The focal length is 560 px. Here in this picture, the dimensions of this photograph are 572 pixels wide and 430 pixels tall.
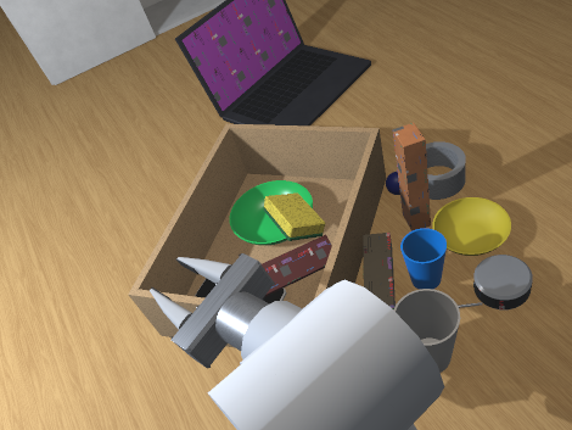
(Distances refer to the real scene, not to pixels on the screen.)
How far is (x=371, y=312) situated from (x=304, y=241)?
662 millimetres

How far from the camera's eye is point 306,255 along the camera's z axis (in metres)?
0.900

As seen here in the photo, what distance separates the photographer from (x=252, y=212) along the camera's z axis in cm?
107.0

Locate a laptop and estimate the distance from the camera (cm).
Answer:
(264, 60), 136.9 cm

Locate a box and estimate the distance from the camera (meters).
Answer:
(413, 176), 0.869 meters

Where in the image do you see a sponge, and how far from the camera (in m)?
[293,217], 0.903 m

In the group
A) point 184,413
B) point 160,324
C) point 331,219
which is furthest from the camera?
point 331,219

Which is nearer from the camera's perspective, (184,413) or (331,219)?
(184,413)

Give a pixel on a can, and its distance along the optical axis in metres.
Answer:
(503, 281), 0.805 metres

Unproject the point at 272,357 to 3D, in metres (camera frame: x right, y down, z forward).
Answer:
(-0.009, 0.087, 0.339)

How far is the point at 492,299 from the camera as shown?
0.799 metres

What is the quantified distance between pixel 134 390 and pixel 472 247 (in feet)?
1.931

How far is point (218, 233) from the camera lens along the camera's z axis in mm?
1068

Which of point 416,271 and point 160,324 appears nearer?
point 416,271

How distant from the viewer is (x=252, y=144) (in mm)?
1098

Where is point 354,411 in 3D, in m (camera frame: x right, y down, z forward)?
(0.040, 0.113, 0.314)

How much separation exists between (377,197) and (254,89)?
0.493 metres

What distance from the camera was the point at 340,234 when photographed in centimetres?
83.4

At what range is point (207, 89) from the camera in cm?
127.6

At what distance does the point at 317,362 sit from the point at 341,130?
721mm

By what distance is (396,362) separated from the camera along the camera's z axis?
32.5 cm
